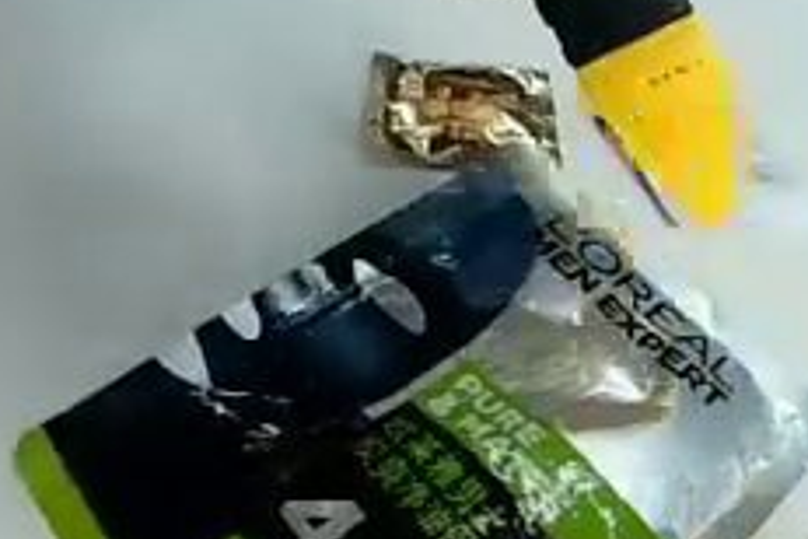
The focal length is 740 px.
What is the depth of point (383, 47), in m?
0.258
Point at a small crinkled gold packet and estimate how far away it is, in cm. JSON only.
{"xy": [435, 113], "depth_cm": 23.0}
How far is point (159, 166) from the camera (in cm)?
20.8
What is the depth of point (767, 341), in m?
0.179
